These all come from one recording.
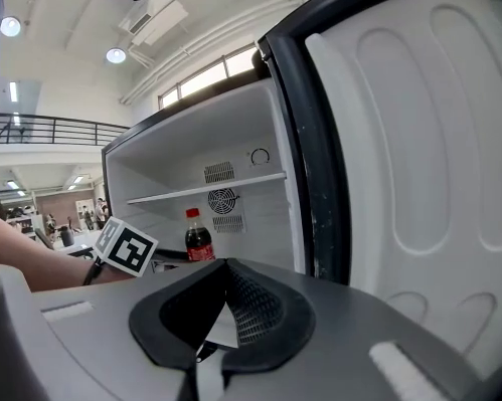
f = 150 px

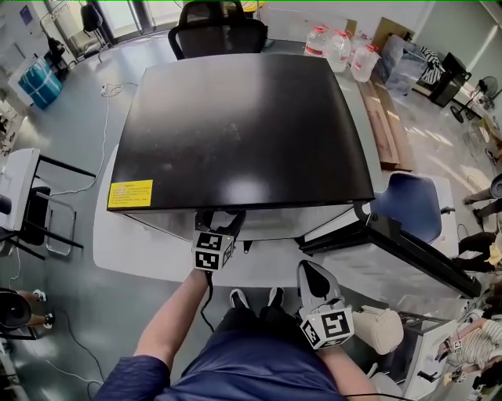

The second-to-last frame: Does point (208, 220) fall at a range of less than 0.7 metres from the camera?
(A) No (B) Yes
(B) Yes
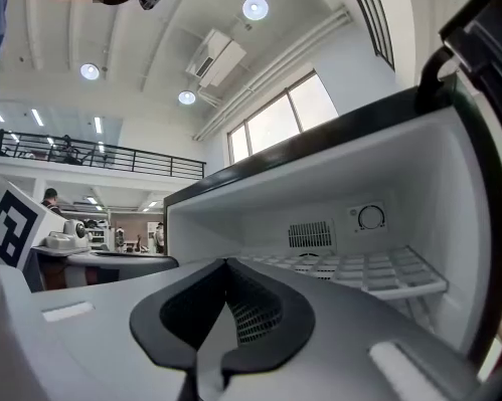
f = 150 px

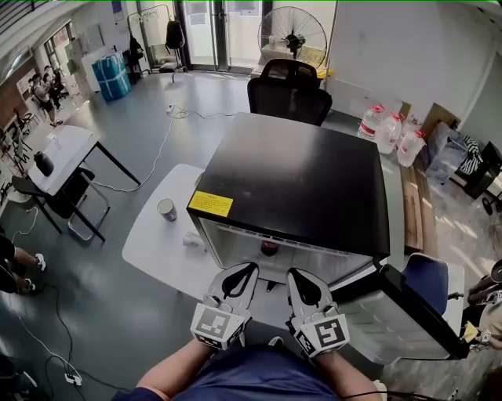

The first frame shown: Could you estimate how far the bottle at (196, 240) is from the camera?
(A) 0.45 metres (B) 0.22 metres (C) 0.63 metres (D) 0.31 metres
(D) 0.31 metres
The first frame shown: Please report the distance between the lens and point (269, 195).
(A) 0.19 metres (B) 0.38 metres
(B) 0.38 metres
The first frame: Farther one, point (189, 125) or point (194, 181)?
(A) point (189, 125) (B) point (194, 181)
(B) point (194, 181)
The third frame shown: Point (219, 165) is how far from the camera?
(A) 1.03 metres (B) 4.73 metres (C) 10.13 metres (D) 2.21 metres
(B) 4.73 metres
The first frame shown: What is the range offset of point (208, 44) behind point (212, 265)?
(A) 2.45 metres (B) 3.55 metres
(A) 2.45 metres
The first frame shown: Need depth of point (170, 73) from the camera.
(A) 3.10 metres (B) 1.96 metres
(A) 3.10 metres
